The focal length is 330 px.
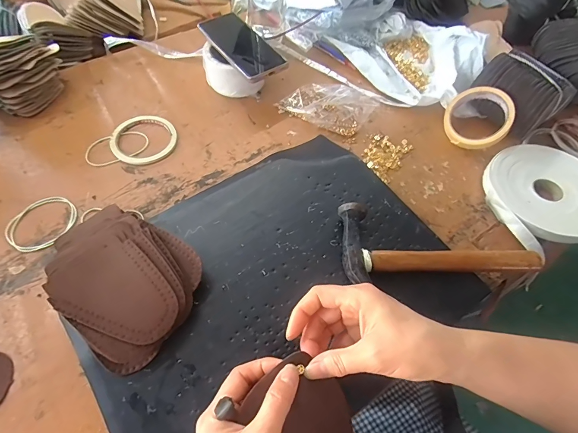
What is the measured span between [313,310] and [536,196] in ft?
1.250

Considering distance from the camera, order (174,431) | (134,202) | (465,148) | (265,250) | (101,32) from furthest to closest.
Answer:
(101,32) > (465,148) > (134,202) > (265,250) > (174,431)

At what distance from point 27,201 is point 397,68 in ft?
2.053

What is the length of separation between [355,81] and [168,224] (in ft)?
1.356

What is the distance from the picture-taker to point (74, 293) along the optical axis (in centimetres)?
33.2

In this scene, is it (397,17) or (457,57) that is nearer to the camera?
(457,57)

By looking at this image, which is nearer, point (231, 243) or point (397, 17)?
point (231, 243)

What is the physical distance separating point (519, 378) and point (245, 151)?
41.8 cm

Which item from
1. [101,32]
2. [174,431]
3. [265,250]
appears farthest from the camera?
[101,32]

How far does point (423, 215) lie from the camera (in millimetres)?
467

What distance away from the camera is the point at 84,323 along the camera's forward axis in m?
0.321

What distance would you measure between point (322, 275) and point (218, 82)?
1.209 ft

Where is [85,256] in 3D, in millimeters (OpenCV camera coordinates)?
(-216, 43, 355)

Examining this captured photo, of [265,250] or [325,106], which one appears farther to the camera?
[325,106]

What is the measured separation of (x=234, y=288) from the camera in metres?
0.381

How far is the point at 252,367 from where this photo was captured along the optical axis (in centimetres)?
28.7

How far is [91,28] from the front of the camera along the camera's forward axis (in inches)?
23.91

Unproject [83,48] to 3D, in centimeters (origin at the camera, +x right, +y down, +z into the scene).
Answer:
(-36.9, -30.1, 60.1)

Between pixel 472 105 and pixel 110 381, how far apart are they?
0.643 meters

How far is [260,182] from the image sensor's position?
0.454 m

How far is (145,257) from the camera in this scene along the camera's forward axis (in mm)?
359

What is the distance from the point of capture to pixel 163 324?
0.336 meters

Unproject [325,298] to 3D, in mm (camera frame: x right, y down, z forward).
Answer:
(32, 72, 295)
